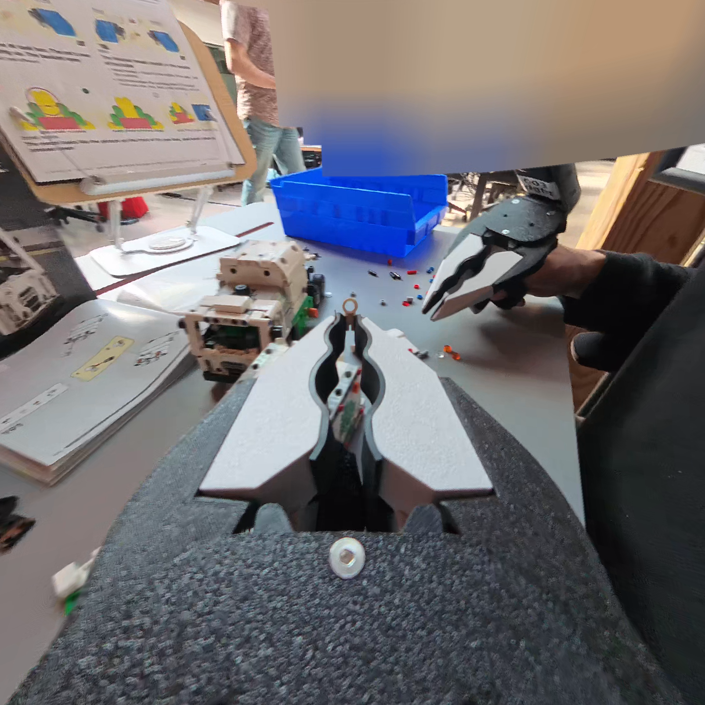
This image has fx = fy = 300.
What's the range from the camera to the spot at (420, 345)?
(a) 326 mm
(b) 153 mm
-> a
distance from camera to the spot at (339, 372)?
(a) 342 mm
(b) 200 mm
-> b
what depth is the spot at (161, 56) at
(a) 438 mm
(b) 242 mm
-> a
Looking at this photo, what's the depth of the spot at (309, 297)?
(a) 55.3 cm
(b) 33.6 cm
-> b
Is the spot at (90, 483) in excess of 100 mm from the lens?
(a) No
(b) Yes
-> b
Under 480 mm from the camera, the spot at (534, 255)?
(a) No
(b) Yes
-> b
